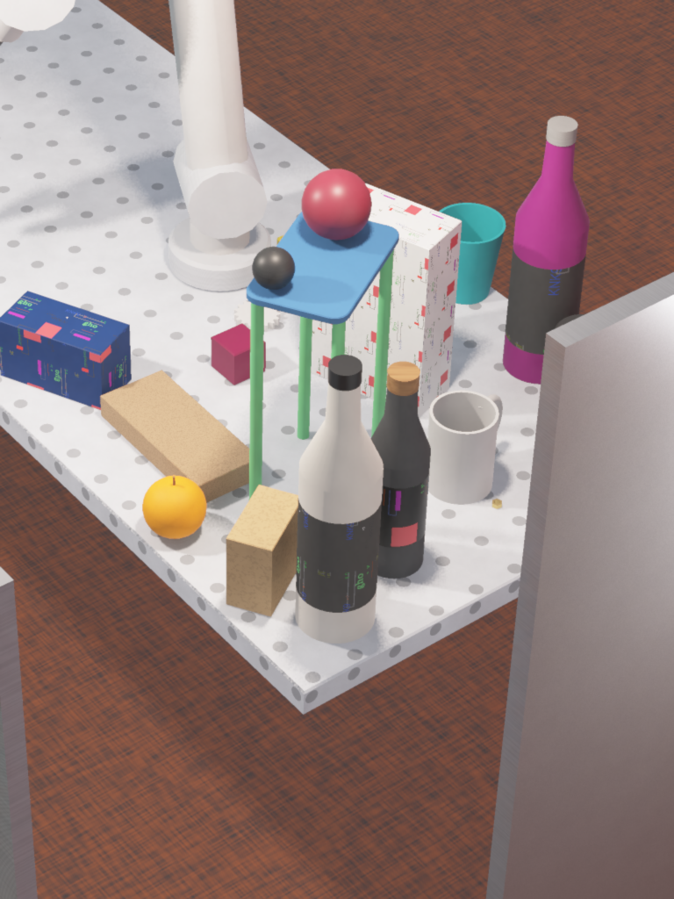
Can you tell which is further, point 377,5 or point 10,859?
point 377,5

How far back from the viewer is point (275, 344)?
8.634ft

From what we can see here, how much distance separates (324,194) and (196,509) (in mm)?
334

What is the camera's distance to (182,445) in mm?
2453

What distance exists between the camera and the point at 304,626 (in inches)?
90.03

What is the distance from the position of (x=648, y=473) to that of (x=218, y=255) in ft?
3.14

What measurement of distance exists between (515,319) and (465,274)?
12.9 cm

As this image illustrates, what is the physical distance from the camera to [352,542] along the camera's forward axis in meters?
2.20

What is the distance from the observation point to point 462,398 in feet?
7.99

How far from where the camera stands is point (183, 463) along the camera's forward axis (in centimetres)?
243.2

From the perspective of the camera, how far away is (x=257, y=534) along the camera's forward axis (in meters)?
2.27

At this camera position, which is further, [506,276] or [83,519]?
[506,276]

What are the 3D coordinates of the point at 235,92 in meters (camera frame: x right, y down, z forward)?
(-0.107, -0.377, 2.577)

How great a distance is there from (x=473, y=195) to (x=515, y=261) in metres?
1.90

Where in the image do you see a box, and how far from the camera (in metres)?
[262,551], 2.256 metres

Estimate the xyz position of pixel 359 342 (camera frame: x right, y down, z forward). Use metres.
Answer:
(0.023, -0.111, 2.529)

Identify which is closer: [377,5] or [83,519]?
[83,519]

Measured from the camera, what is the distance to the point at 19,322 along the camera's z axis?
2526mm
